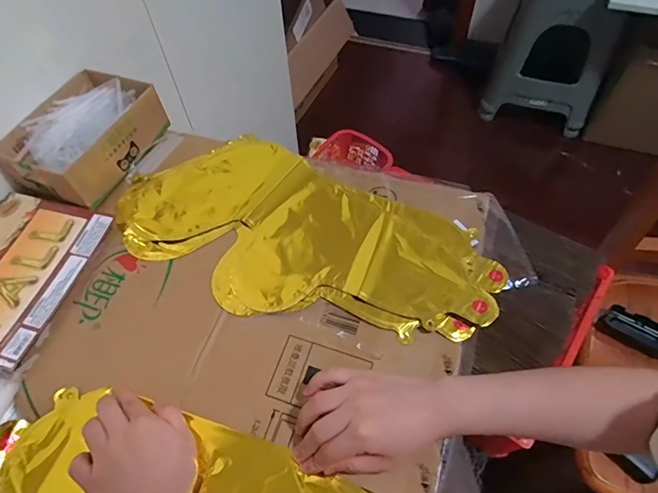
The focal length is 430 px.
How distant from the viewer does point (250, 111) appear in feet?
4.660

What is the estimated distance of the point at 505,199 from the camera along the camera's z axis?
2.042 m

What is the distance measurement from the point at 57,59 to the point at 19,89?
0.071 m

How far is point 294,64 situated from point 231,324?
1.880 meters

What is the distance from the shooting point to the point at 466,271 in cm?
48.7

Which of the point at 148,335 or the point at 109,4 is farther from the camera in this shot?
the point at 109,4

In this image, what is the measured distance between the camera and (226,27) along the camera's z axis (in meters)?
1.221

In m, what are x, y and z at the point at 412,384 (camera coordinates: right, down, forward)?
(0.074, 0.123, 0.386)

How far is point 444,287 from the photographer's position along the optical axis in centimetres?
46.7

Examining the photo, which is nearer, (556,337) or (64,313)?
(64,313)

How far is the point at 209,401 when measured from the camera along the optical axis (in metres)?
0.411

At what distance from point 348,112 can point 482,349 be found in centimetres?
171.4

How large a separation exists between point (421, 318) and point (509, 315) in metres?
0.321

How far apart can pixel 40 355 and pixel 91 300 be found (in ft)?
0.242

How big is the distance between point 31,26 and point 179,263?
423mm

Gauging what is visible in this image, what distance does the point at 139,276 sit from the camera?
1.610ft

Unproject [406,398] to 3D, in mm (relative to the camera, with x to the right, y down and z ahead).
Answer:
(66, 131, 373)

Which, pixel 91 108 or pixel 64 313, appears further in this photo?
pixel 91 108

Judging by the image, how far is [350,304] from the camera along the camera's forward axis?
0.462 meters

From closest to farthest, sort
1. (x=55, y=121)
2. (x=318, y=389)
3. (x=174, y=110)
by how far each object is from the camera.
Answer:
(x=318, y=389) → (x=55, y=121) → (x=174, y=110)

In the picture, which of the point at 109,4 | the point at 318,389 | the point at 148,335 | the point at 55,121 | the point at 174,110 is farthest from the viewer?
the point at 174,110

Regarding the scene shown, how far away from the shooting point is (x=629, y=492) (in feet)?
2.172

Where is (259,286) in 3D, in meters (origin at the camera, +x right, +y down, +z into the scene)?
(-0.078, 0.045, 0.474)
